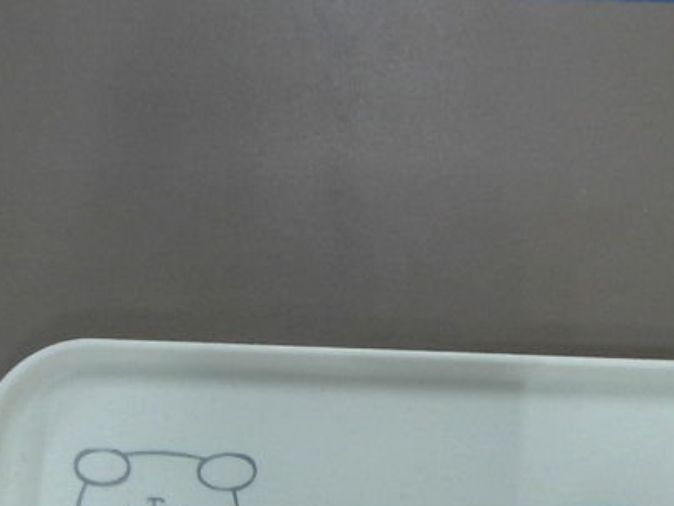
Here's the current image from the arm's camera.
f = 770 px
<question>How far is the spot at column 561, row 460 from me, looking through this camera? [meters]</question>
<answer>Its depth is about 0.260 meters.</answer>
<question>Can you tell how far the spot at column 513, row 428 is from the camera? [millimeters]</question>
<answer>262 millimeters.</answer>
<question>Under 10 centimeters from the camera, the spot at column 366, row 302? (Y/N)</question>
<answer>N</answer>
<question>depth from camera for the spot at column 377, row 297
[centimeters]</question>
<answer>About 27.4 centimeters from the camera.</answer>
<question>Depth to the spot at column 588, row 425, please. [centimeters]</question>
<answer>Estimated at 26.3 centimeters.</answer>
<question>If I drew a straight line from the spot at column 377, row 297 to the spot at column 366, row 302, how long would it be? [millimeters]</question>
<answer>My estimate is 5 millimeters.</answer>
